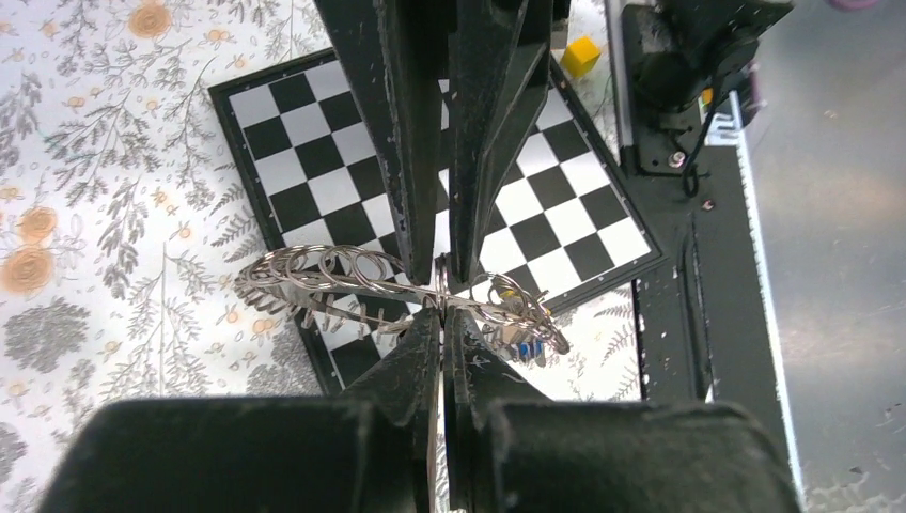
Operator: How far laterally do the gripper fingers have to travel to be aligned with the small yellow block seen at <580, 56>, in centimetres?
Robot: right: 12.5 centimeters
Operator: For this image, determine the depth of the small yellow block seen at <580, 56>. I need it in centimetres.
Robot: 45.1 centimeters
